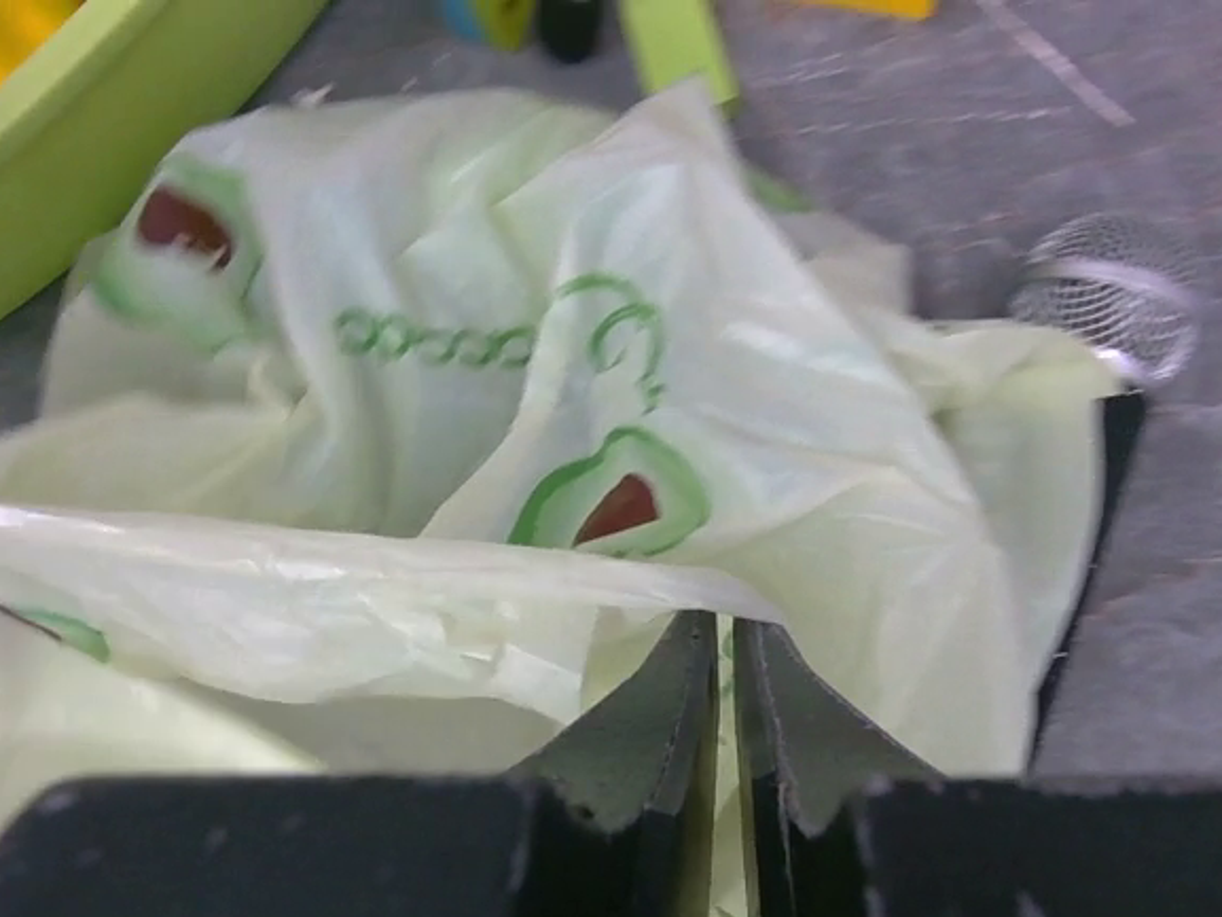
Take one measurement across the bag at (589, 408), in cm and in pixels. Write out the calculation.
Real size ≈ 26.4 cm
Edge pixels: (49, 361), (1098, 453)
Size in pixels = √((1098 - 49)² + (453 - 361)²) = 1053 px
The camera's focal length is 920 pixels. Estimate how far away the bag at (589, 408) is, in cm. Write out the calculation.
Depth = focal length · real size / size in pixels = 920 · 26.4 / 1053 = 23.1 cm
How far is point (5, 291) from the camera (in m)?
0.256
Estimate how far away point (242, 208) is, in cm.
21.8
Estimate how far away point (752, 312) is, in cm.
19.7
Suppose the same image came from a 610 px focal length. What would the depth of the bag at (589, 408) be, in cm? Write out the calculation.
Depth = focal length · real size / size in pixels = 610 · 26.4 / 1053 = 15.3 cm
